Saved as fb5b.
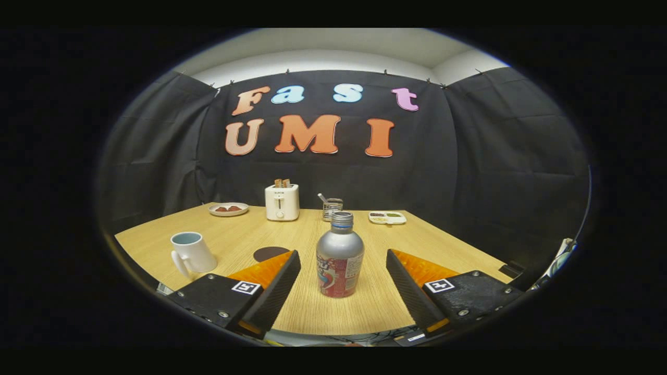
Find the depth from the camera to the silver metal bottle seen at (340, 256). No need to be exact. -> Approximately 20 centimetres.
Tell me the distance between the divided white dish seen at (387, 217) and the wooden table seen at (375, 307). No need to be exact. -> Around 51 centimetres, point to point.
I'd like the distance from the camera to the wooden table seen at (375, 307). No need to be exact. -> The wooden table seen at (375, 307) sits about 19 centimetres away.
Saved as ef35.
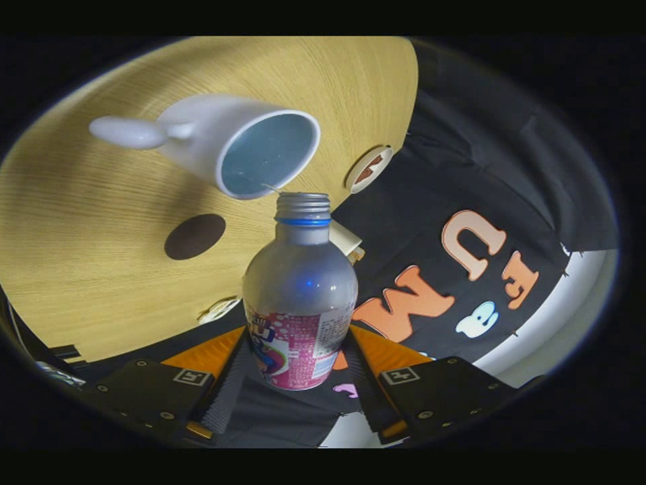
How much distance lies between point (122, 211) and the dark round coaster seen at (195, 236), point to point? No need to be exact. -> Approximately 13 centimetres.
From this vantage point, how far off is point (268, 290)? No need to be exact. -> Estimated at 10 centimetres.
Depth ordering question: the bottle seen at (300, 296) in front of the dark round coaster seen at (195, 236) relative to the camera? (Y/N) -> Y.
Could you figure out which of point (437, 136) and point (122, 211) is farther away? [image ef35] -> Point (437, 136) is the more distant one.
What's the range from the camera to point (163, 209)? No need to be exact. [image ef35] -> 19 centimetres from the camera.
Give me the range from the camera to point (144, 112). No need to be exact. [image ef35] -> Somewhere near 9 centimetres.
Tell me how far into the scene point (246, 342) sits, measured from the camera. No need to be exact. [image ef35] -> Its depth is about 12 centimetres.
